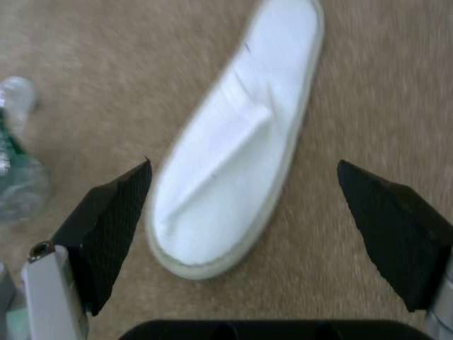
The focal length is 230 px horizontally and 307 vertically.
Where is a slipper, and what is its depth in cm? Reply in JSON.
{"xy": [231, 161], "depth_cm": 20.2}
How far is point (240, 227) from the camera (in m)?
0.19
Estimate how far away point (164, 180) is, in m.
0.21
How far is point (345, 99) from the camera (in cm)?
21.6
